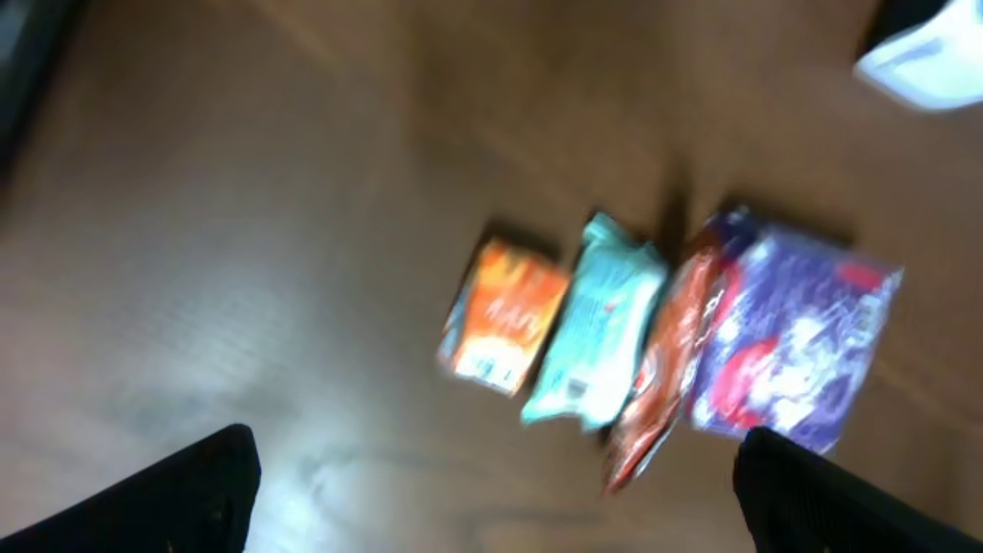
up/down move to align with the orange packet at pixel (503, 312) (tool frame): down: 67 mm
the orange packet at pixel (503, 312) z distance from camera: 277 mm
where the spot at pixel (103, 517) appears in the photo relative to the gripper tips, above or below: below
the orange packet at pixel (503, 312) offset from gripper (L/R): right: 4 mm
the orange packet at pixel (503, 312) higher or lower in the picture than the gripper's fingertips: higher
